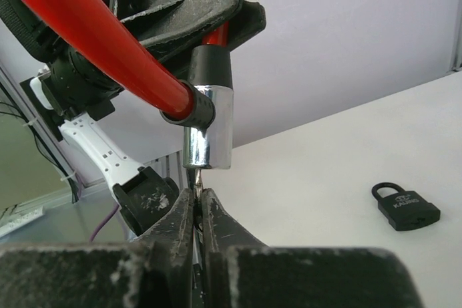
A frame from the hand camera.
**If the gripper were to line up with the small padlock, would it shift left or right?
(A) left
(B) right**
(B) right

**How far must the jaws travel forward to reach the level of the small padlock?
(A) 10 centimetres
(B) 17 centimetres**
(A) 10 centimetres

